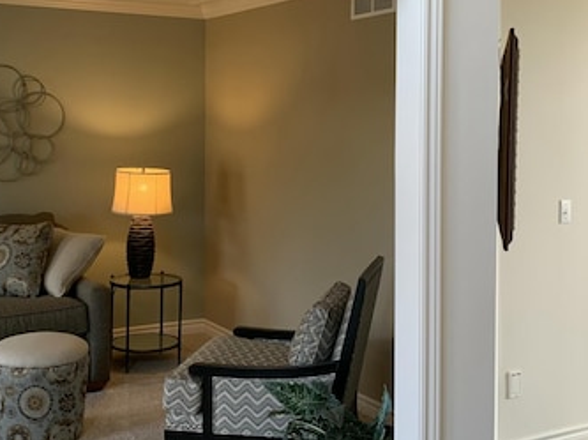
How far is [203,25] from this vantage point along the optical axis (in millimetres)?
5984

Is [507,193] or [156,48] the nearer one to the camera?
[507,193]

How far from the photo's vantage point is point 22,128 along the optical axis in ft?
17.7

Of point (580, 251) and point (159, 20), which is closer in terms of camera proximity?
point (580, 251)

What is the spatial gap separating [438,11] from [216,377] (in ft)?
6.07

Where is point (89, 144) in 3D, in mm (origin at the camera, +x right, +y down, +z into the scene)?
(-1388, -513, 5647)

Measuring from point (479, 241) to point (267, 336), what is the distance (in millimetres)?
2015

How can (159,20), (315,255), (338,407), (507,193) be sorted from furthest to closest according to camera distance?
(159,20) > (315,255) > (338,407) > (507,193)

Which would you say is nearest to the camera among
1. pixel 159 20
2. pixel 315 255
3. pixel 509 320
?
pixel 509 320

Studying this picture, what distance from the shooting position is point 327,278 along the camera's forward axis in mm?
4828

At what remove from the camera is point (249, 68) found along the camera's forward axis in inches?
215

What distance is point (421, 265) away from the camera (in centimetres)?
233

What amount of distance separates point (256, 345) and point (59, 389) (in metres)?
0.93

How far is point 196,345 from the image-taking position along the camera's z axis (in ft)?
19.2

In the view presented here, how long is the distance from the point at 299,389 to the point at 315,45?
228cm

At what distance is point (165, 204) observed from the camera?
5.25 m

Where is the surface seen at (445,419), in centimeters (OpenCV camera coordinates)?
(42, 55, 242)

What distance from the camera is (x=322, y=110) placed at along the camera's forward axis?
477 cm

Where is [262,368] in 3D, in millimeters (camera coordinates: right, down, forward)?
(-131, 596, 3490)

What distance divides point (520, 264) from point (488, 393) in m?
1.55

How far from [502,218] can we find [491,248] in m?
0.29

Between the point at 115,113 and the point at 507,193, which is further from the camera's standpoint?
the point at 115,113

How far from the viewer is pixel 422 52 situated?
7.42 ft
